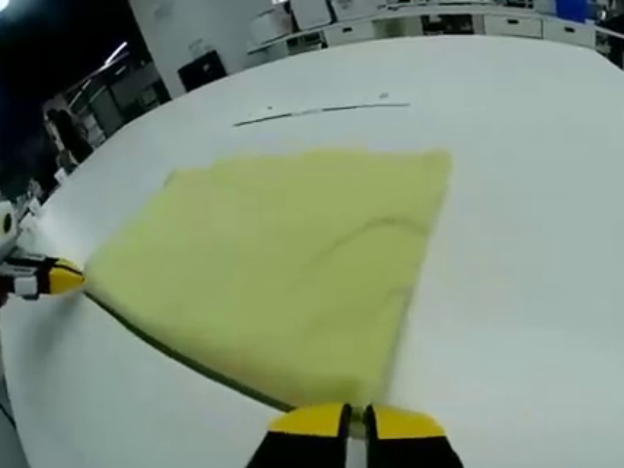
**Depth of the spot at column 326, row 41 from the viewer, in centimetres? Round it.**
Around 200 centimetres.

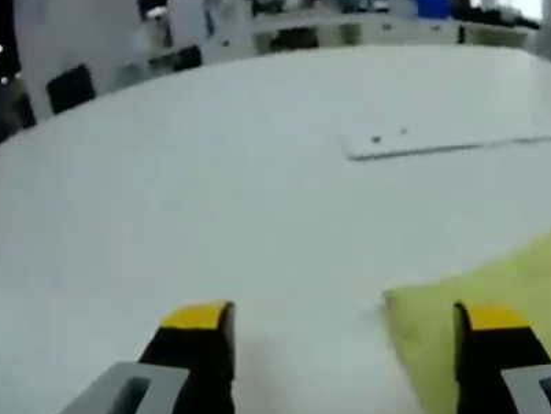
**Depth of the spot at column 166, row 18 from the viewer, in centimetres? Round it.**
Around 183 centimetres.

